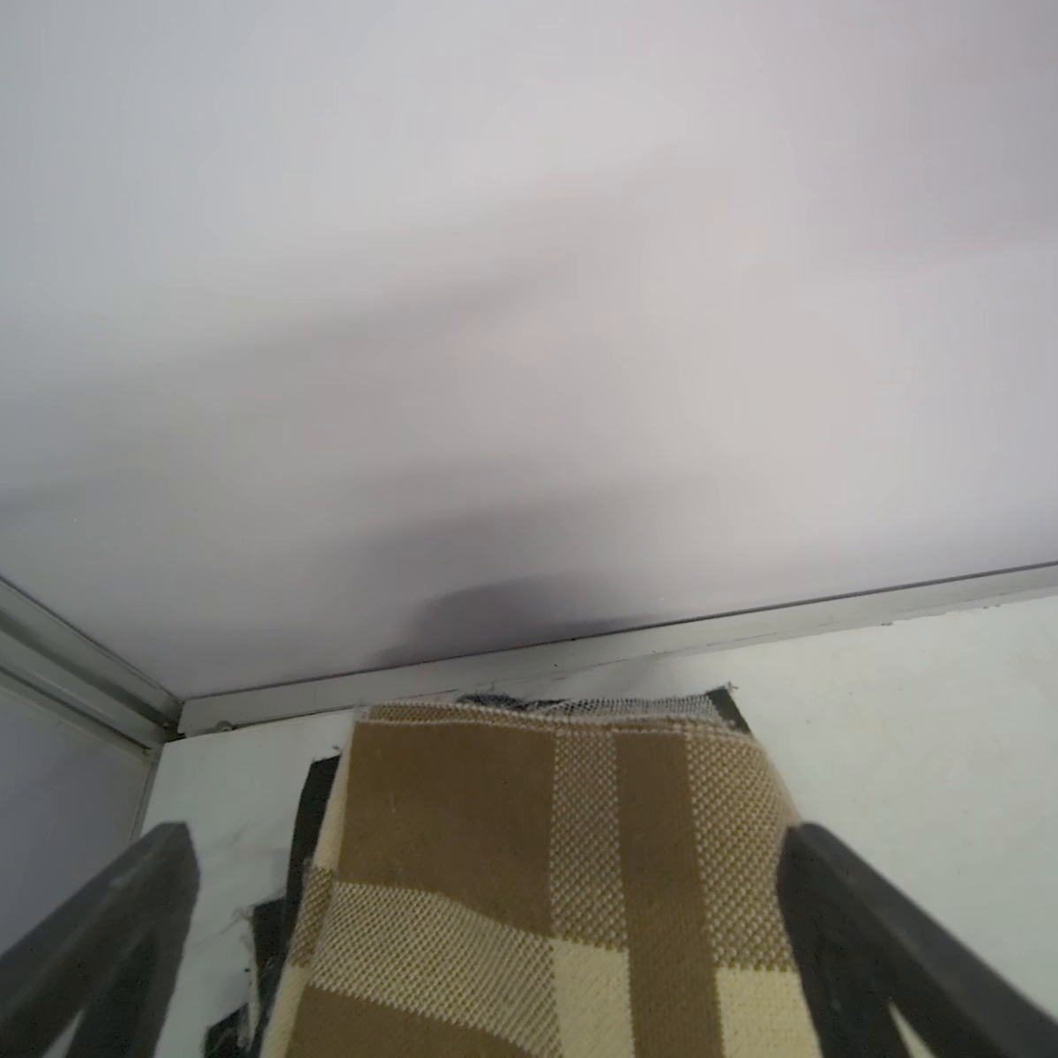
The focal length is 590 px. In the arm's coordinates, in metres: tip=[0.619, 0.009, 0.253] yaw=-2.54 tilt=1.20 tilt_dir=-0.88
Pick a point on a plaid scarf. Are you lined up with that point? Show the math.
Plaid scarf: pixel (532, 870)
Spot straight below the gripper: (583, 959)
Offset right in the picture: about -0.015 m
Offset up in the picture: about 0.024 m
Picture right, in the arm's axes = (cos(yaw), sin(yaw)) = (cos(-2.54), sin(-2.54)) = (-0.824, -0.566)
Picture up, in the arm's axes = (-sin(yaw), cos(yaw)) = (0.566, -0.824)
Move = offset right * picture right + offset up * picture up = -0.015 * (-0.824, -0.566) + 0.024 * (0.566, -0.824) = (0.026, -0.011) m
Goal = tip + move = (0.619, 0.009) + (0.026, -0.011) = (0.645, -0.002) m
Length of the move = sqrt(0.026^2 + (-0.011)^2) = 0.028 m
Lined up (within 0.02 m)? 0.028 >= 0.02, so no
